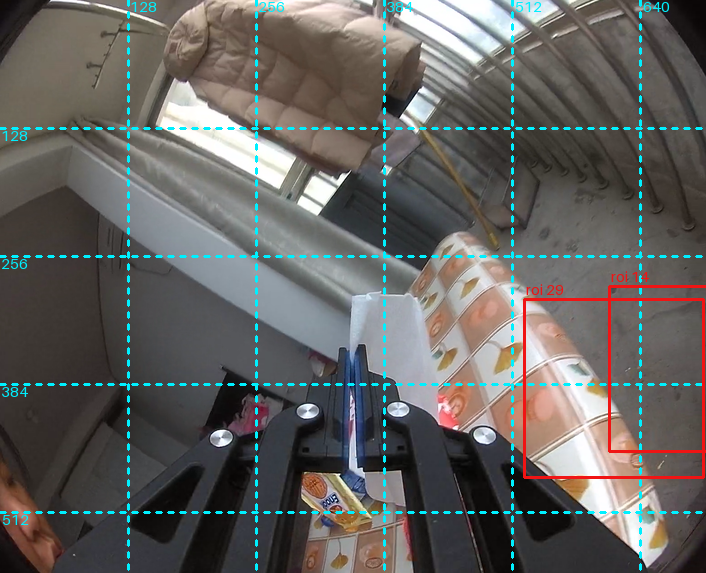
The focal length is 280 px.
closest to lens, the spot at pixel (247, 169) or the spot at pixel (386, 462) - The spot at pixel (386, 462)
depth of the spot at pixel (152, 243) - 112.9 cm
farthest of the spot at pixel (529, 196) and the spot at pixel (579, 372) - The spot at pixel (529, 196)
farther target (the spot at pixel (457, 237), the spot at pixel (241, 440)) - The spot at pixel (457, 237)
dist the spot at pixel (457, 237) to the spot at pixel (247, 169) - 173.1 cm
